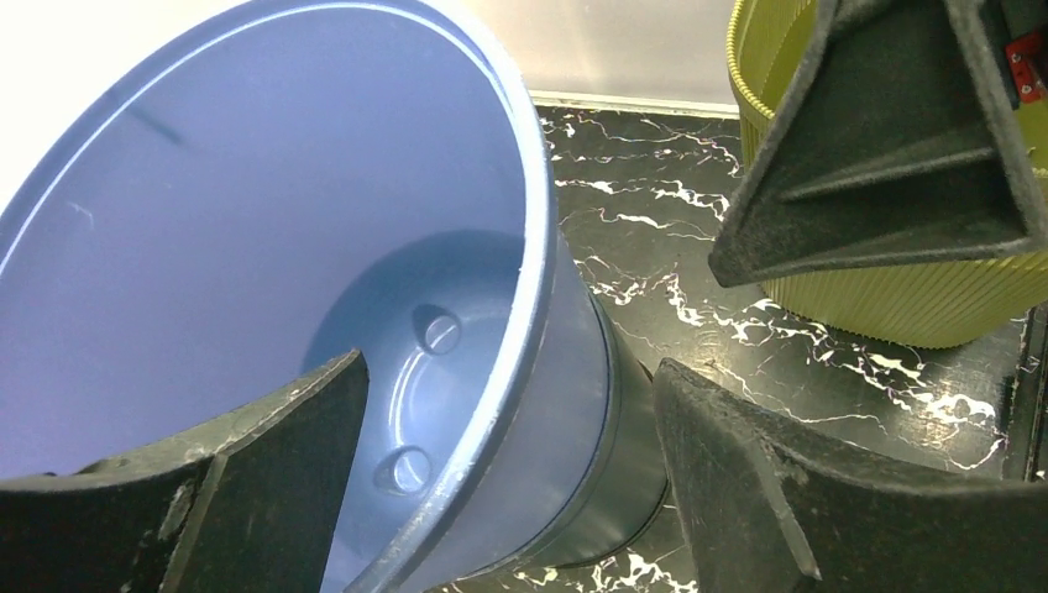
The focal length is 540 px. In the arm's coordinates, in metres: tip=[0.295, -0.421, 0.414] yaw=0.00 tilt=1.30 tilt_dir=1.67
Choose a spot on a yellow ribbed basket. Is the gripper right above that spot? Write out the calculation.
Yellow ribbed basket: pixel (929, 305)
Spot straight below the gripper: (653, 484)
Gap right in the picture: about 0.211 m
Gap up in the picture: about 0.104 m
Picture right, in the arm's axes = (cos(yaw), sin(yaw)) = (cos(0.00), sin(0.00)) = (1.000, 0.000)
Picture up, in the arm's axes = (-sin(yaw), cos(yaw)) = (0.000, 1.000)
Move = gap right * picture right + gap up * picture up = 0.211 * (1.000, 0.000) + 0.104 * (0.000, 1.000) = (0.211, 0.104) m
Target = tip + move = (0.295, -0.421) + (0.211, 0.104) = (0.506, -0.317) m
Distance to move = sqrt(0.211^2 + 0.104^2) = 0.235 m
Lined up (within 0.02 m)? 0.235 >= 0.02, so no
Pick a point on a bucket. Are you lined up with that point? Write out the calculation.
Bucket: pixel (286, 209)
Spot straight below the gripper: (653, 484)
Gap right in the picture: about -0.159 m
Gap up in the picture: about 0.125 m
Picture right, in the arm's axes = (cos(yaw), sin(yaw)) = (cos(0.00), sin(0.00)) = (1.000, 0.000)
Picture up, in the arm's axes = (-sin(yaw), cos(yaw)) = (0.000, 1.000)
Move = gap right * picture right + gap up * picture up = -0.159 * (1.000, 0.000) + 0.125 * (0.000, 1.000) = (-0.159, 0.125) m
Target = tip + move = (0.295, -0.421) + (-0.159, 0.125) = (0.136, -0.296) m
Distance to move = sqrt((-0.159)^2 + 0.125^2) = 0.202 m
Lined up (within 0.02 m)? 0.202 >= 0.02, so no
